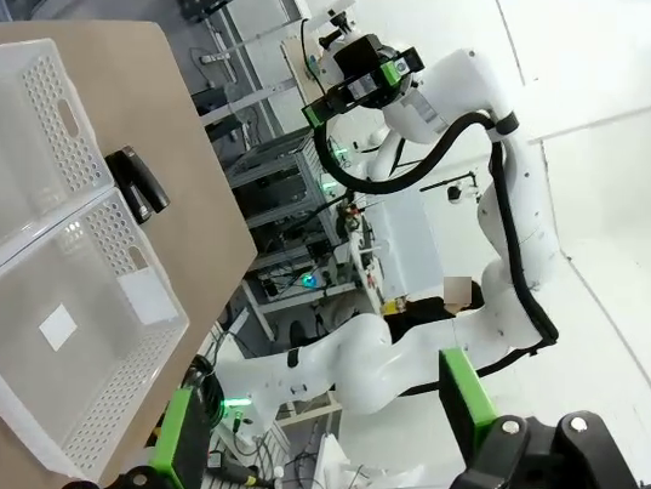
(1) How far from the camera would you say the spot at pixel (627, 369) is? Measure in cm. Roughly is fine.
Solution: 268 centimetres.
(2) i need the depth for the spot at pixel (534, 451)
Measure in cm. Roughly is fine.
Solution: 9 centimetres.
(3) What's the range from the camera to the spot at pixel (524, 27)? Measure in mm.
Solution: 3276 millimetres.
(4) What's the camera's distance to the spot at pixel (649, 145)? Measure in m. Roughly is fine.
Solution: 3.49 metres.
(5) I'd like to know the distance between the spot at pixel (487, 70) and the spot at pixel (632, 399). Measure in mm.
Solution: 3057 millimetres.
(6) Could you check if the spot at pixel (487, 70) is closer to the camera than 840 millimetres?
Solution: Yes.
